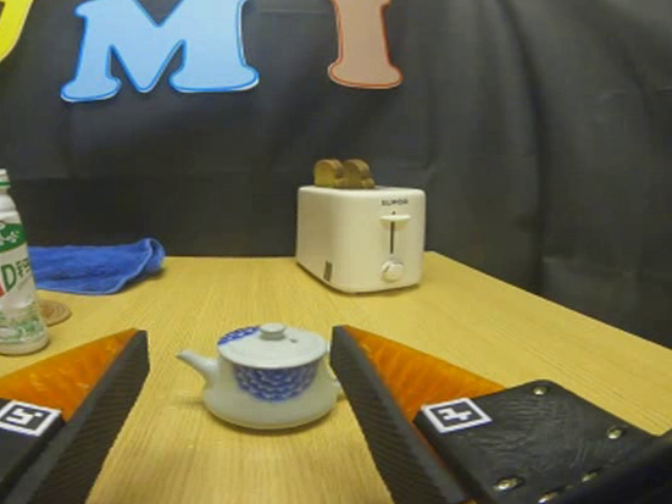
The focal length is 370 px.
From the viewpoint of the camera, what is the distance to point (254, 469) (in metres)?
0.154

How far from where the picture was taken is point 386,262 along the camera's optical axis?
45.2 centimetres

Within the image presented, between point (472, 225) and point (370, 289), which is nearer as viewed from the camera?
point (370, 289)

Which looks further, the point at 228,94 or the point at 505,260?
the point at 505,260

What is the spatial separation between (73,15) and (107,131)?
0.933 feet

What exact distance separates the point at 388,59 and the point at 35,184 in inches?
26.44

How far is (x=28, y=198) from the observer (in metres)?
0.471

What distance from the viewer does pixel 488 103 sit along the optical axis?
609mm

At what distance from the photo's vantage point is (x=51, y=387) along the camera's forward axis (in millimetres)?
73

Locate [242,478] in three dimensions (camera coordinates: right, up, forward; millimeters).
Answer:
(-32, -131, 145)

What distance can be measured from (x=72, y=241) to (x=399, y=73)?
0.659 meters

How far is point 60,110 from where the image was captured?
442 millimetres

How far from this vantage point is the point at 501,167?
0.646m

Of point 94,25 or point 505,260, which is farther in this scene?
point 505,260

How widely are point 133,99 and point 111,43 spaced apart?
0.132m

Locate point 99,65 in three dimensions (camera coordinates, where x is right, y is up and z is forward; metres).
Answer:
(-0.364, 0.350, 0.435)

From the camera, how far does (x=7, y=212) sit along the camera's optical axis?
0.176m

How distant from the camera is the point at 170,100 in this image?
48.5 centimetres

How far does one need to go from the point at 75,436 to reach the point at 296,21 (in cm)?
64.7

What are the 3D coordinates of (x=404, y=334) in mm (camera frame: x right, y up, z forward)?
(71, -90, 346)

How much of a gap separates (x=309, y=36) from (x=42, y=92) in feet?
1.583
